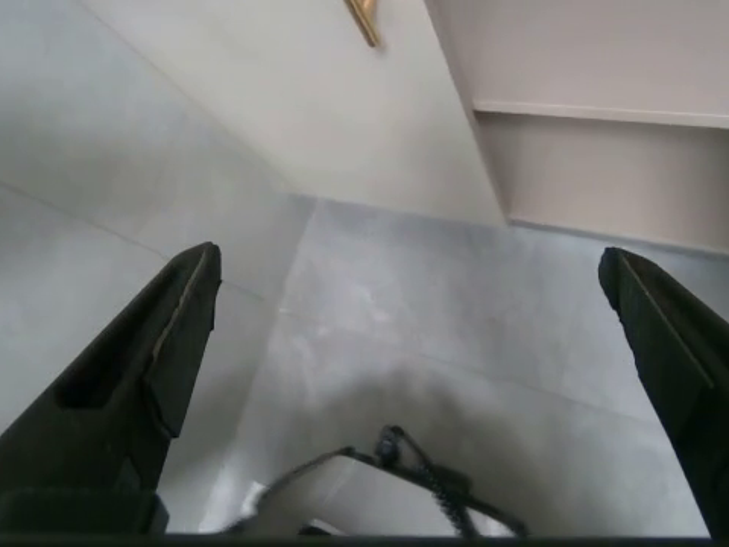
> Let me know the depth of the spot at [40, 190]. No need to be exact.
Approximately 0.54 m.
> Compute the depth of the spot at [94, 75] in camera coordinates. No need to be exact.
Approximately 0.55 m.
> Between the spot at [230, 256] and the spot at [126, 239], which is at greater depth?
The spot at [230, 256].
